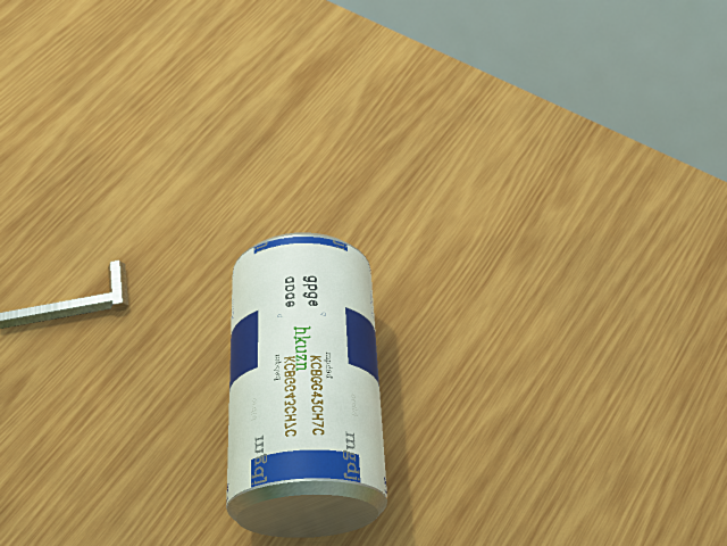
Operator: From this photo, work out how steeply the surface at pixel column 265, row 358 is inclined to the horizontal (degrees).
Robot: 26
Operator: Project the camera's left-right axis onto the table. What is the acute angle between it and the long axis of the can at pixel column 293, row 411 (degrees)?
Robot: 87
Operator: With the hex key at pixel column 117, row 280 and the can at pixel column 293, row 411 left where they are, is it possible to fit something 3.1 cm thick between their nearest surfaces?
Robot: yes
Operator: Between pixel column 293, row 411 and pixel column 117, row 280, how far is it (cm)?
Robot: 15.1
